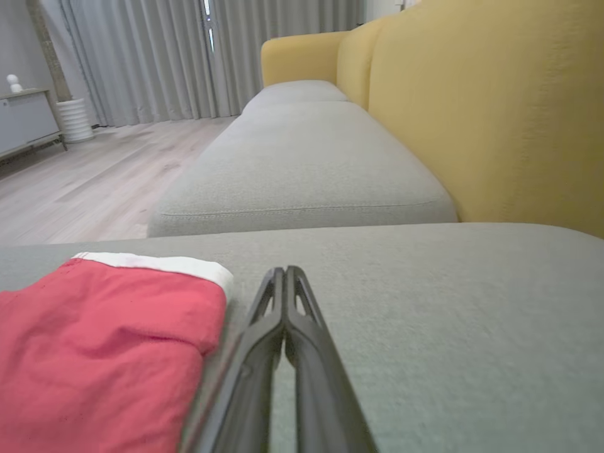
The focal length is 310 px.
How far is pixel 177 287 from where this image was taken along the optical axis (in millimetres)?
225

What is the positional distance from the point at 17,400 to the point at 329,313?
0.642 ft

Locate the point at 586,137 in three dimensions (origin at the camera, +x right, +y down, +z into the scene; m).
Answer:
(0.368, -0.115, 0.423)

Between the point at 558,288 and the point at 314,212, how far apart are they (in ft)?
1.088

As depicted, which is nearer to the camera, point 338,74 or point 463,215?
point 463,215

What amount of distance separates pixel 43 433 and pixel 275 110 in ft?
4.051

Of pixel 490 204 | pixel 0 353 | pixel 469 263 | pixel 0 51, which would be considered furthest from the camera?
pixel 0 51

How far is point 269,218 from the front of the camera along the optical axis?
0.524 metres

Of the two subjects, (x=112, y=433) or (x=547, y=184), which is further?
(x=547, y=184)

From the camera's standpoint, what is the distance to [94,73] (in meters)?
3.221

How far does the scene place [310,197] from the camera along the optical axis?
1.759 ft

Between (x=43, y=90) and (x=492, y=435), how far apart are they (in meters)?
3.237

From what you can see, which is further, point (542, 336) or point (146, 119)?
point (146, 119)

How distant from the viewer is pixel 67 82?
117.46 inches

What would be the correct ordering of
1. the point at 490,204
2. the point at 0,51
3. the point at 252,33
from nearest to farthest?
1. the point at 490,204
2. the point at 0,51
3. the point at 252,33

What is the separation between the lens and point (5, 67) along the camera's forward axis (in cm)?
230.8

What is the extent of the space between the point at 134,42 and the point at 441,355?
12.915 feet

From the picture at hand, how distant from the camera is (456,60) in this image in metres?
0.614

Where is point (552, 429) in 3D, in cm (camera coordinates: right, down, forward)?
(13.3, 10.7, 15.8)

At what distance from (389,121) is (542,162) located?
2.211 feet

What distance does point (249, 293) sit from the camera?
0.257 meters

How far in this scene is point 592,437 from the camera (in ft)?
0.504

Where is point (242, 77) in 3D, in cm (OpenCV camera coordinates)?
(-62.0, -154.1, 329.8)
